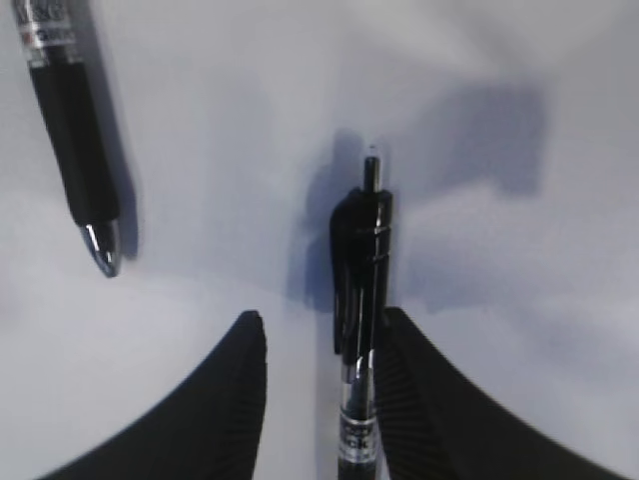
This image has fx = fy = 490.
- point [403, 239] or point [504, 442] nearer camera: point [504, 442]
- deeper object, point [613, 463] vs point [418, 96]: point [613, 463]
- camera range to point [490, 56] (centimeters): 11.9
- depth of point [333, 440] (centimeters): 15.9
